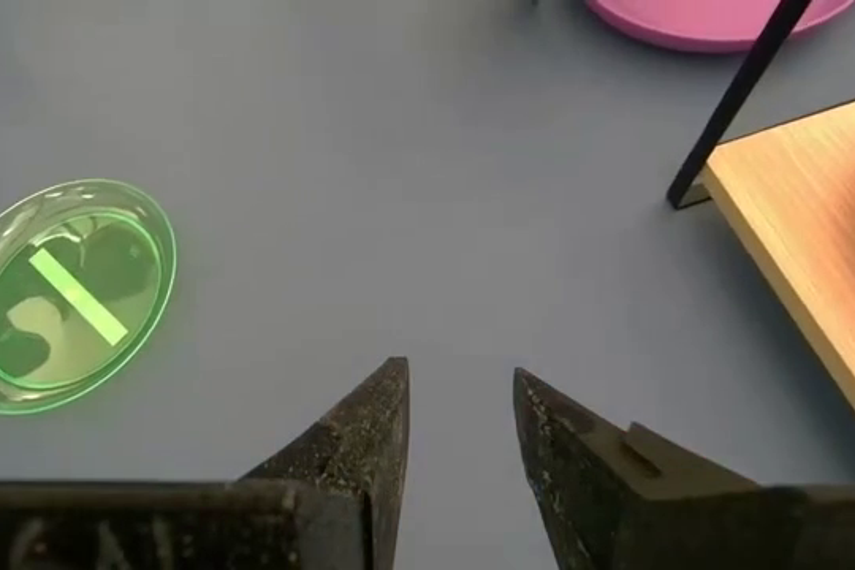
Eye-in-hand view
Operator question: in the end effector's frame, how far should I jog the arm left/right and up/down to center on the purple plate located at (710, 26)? The gripper should go 19.5 centimetres right and 10.1 centimetres up.
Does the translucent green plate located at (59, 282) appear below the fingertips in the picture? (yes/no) No.
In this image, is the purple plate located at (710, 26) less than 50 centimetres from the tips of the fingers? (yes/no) Yes
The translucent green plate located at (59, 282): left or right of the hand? Pretty sure it's left.
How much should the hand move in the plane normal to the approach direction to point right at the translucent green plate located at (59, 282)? Shift 23.4 centimetres left and 5.6 centimetres down.
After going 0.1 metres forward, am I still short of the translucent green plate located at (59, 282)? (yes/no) Yes
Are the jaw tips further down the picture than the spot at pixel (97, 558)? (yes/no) No.
